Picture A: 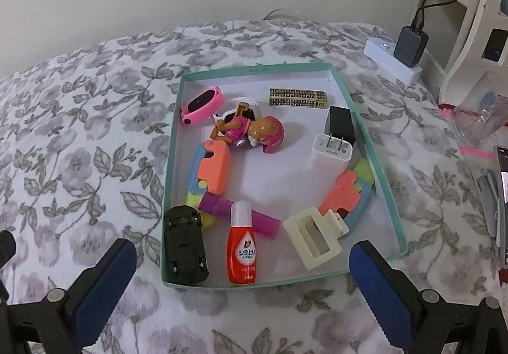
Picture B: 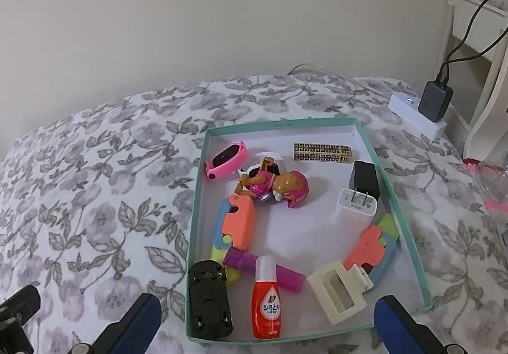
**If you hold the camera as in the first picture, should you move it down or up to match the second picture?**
up

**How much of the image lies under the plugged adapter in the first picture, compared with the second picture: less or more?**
more

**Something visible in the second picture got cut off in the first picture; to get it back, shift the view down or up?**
up

